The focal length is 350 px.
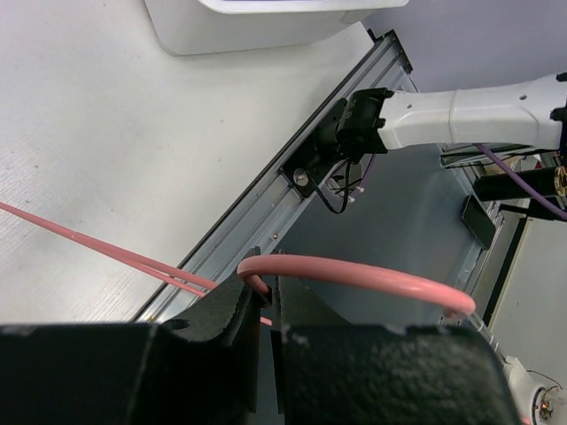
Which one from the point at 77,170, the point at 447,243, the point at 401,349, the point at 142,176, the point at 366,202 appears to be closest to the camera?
the point at 401,349

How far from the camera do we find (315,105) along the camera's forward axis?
599 mm

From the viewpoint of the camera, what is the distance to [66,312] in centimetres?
38.8

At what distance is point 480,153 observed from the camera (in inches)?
28.91

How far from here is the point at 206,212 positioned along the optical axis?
1.587ft

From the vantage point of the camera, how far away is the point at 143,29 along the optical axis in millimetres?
448

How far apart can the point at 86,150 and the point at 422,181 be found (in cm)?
63.2

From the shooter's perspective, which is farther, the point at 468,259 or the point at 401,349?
the point at 468,259

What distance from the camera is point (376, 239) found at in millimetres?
663

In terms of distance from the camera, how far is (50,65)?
0.391 metres

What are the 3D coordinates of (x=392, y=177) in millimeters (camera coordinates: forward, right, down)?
(698, 223, -78)

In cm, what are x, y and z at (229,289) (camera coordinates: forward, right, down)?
(9.7, -1.5, 2.0)

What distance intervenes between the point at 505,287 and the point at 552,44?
7.489ft

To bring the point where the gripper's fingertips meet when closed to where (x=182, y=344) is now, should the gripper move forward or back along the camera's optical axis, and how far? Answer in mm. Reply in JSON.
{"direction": "back", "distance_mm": 109}

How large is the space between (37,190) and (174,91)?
0.207m

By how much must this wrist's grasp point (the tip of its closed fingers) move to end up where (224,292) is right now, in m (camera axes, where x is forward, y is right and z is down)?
(-0.054, -0.011, 0.004)

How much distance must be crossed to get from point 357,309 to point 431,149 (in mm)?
402

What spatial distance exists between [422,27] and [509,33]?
6.10 inches

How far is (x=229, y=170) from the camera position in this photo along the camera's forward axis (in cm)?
50.6

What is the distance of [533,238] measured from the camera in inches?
96.87

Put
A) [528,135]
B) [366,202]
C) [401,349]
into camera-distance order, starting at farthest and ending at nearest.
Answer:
1. [366,202]
2. [528,135]
3. [401,349]

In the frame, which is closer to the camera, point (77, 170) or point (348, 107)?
point (77, 170)

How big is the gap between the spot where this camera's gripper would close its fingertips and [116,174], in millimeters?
344

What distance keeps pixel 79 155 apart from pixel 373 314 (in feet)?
1.775

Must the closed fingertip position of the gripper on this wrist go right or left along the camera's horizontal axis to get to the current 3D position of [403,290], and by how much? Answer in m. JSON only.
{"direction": "right", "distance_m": 0.034}

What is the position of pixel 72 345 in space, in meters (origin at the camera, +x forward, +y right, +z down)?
(0.033, -0.020, 0.012)

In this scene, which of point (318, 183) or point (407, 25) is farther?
point (407, 25)
